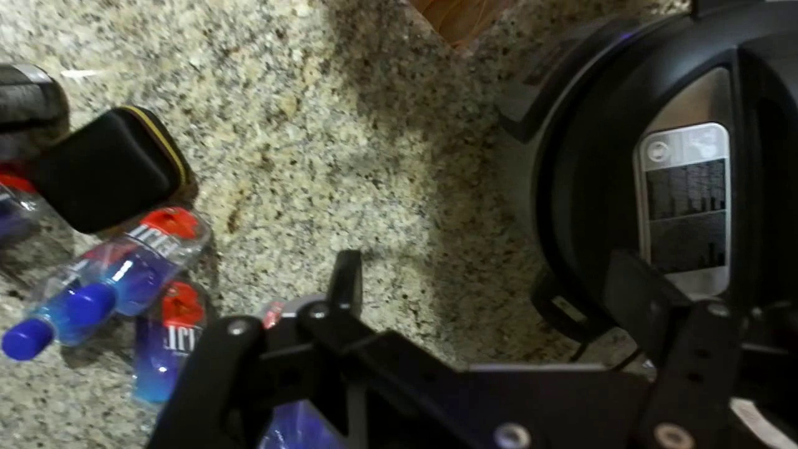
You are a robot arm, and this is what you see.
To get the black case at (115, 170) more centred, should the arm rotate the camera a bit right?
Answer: no
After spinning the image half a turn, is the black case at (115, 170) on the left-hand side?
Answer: no
